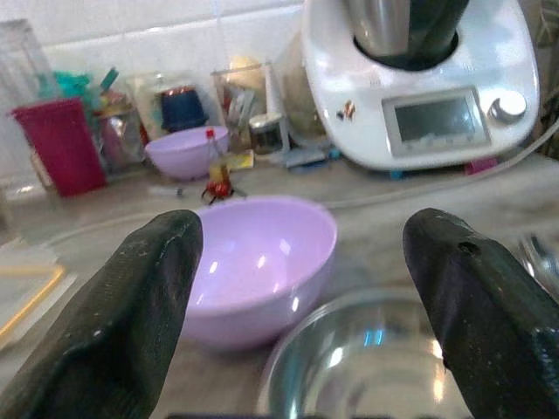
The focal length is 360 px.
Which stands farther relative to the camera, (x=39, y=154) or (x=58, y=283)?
(x=39, y=154)

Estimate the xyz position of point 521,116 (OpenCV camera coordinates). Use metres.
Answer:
(0.297, -0.118, 0.435)

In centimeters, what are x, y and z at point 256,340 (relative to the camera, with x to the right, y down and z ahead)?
(-1.6, 7.8, 21.2)

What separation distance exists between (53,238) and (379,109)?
18.10 inches

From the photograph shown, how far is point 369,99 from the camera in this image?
471 millimetres

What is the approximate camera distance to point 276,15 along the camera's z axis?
0.637 m

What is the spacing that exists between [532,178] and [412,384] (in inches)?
13.14

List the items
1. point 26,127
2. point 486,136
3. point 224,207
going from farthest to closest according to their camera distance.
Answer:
point 26,127
point 486,136
point 224,207

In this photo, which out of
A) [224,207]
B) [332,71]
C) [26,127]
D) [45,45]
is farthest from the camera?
[45,45]

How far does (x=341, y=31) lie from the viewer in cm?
51.3

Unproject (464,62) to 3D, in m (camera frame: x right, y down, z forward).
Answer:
(0.244, -0.200, 0.469)

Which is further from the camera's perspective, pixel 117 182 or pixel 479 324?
pixel 117 182

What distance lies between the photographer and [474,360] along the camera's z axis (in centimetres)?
6.8

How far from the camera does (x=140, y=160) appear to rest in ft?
2.286

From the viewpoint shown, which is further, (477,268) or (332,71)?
(332,71)

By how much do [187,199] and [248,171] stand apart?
0.115 m

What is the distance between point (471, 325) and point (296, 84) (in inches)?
24.65

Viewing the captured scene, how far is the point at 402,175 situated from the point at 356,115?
10.0cm

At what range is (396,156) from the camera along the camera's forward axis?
443mm

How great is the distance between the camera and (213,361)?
234 mm

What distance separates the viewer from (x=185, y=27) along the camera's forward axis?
639 millimetres

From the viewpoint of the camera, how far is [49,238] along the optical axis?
18.03 inches

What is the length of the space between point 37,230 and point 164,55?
37.8 centimetres
